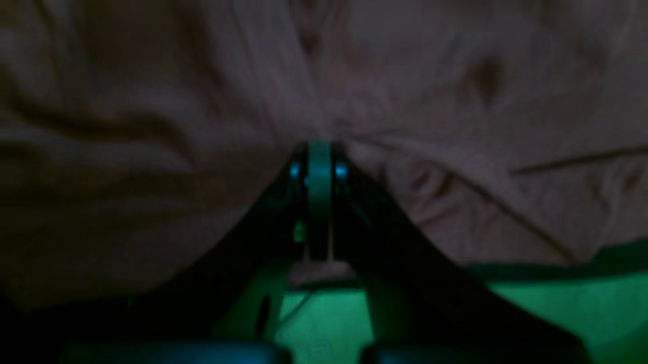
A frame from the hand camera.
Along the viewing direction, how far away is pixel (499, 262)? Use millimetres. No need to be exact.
162mm
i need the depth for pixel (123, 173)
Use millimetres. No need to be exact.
154mm
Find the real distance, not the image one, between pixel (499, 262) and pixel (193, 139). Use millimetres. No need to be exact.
187mm
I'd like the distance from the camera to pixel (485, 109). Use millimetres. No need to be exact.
137mm
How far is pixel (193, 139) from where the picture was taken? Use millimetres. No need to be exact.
148mm
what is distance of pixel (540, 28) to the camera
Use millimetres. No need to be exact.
124mm
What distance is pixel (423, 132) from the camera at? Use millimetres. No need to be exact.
142mm
